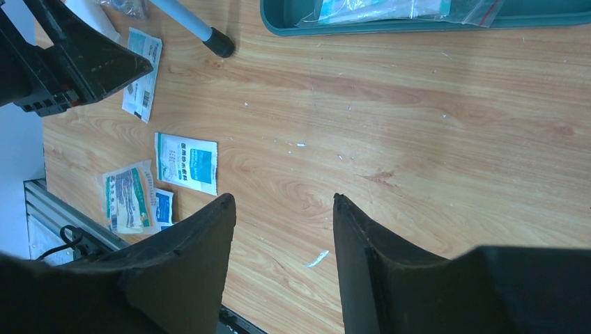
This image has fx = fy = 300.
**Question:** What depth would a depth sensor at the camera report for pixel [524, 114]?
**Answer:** 180 millimeters

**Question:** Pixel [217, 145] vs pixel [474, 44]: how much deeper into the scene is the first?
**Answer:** 127 millimeters

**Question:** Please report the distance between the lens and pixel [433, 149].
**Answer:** 210 millimeters

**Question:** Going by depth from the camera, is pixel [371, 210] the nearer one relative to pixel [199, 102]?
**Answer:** yes

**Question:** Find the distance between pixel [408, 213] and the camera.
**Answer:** 225 millimeters

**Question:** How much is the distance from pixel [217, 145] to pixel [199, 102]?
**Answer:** 51 millimeters

